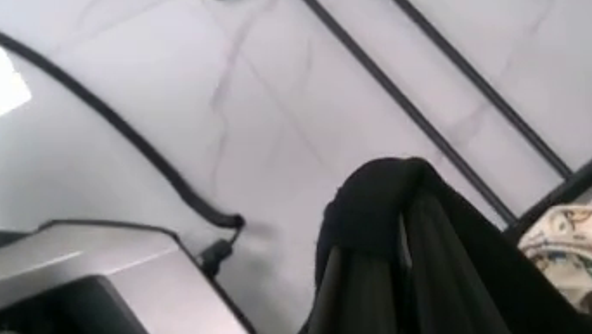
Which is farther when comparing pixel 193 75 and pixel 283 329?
pixel 193 75

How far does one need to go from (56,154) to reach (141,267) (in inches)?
16.64

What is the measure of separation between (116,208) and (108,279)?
31.2 centimetres

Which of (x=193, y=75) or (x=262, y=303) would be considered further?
(x=193, y=75)

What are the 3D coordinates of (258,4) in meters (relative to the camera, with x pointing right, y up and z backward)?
(-0.070, 0.315, -1.130)

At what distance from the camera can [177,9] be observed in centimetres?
112.5

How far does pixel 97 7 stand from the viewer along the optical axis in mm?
1122

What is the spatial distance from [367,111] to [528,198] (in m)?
0.332

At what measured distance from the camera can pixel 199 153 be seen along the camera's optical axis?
3.335ft

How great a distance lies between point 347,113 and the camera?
1.045 metres

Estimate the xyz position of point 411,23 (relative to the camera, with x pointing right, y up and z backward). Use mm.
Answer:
(228, 281, -1115)

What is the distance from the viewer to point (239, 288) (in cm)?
93.1

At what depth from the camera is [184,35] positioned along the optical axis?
3.623 feet

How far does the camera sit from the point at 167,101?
1.053 m

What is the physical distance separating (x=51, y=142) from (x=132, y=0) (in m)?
0.318

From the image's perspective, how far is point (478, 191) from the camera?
3.213 feet

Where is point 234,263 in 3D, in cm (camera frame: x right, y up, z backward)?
(-10.2, -16.4, -94.5)

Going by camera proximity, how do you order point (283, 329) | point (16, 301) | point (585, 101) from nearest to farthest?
1. point (16, 301)
2. point (283, 329)
3. point (585, 101)

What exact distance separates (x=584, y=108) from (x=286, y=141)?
57.3 centimetres

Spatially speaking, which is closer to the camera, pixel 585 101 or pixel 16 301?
pixel 16 301

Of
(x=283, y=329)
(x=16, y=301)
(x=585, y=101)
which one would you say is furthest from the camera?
(x=585, y=101)

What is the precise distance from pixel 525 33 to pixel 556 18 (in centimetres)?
8.0

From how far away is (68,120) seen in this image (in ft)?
3.406
